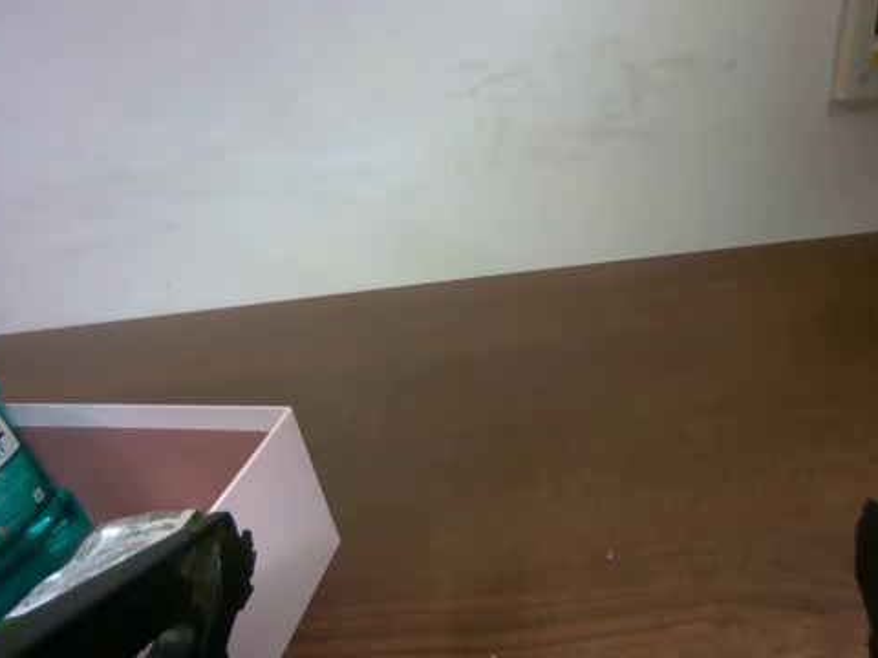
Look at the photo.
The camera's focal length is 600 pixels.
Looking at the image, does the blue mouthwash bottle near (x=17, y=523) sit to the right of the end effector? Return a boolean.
False
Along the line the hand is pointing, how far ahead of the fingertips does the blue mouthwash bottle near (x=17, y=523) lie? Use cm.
15.6
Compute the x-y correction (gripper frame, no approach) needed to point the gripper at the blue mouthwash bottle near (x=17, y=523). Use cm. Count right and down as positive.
-25.9, 14.4
